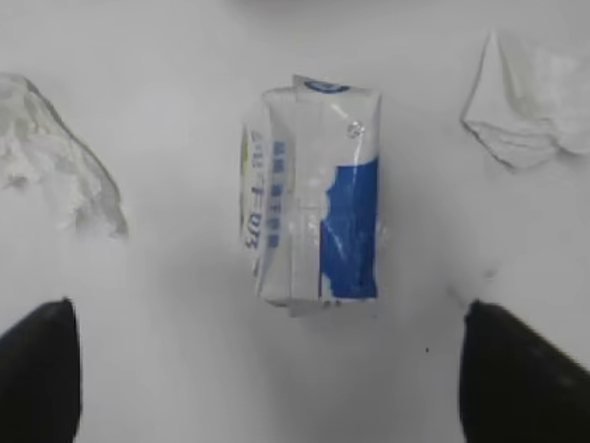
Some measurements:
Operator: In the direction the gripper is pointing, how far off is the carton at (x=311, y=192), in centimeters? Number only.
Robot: 9.2
